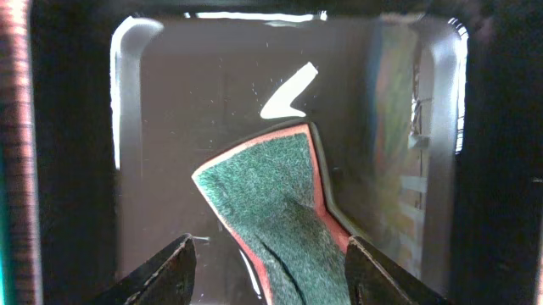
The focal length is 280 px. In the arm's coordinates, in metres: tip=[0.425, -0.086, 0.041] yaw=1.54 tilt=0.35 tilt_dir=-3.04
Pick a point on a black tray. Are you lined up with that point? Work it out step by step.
Black tray: pixel (195, 101)
Going straight down, the gripper lands at: (271, 228)
Gap right in the image: about -0.040 m
Gap up in the image: about 0.056 m
Image right, in the arm's axes = (cos(yaw), sin(yaw)) = (cos(1.54), sin(1.54)) = (0.031, 1.000)
Image up, in the arm's axes = (-sin(yaw), cos(yaw)) = (-1.000, 0.031)
Move = gap right * image right + gap up * image up = -0.040 * (0.031, 1.000) + 0.056 * (-1.000, 0.031) = (-0.057, -0.038) m
Goal = tip + move = (0.425, -0.086) + (-0.057, -0.038) = (0.368, -0.124) m
Length of the move = sqrt((-0.057)^2 + (-0.038)^2) = 0.069 m
Lined up (within 0.02 m)? 0.069 >= 0.02, so no
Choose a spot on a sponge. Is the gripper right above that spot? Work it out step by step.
Sponge: pixel (271, 183)
Going straight down, the gripper lands at: (271, 228)
Gap right in the image: about -0.001 m
Gap up in the image: about 0.019 m
Image right, in the arm's axes = (cos(yaw), sin(yaw)) = (cos(1.54), sin(1.54)) = (0.031, 1.000)
Image up, in the arm's axes = (-sin(yaw), cos(yaw)) = (-1.000, 0.031)
Move = gap right * image right + gap up * image up = -0.001 * (0.031, 1.000) + 0.019 * (-1.000, 0.031) = (-0.019, 0.000) m
Goal = tip + move = (0.425, -0.086) + (-0.019, 0.000) = (0.406, -0.086) m
Length of the move = sqrt((-0.019)^2 + 0.000^2) = 0.019 m
Lined up (within 0.02 m)? 0.019 < 0.02, so yes
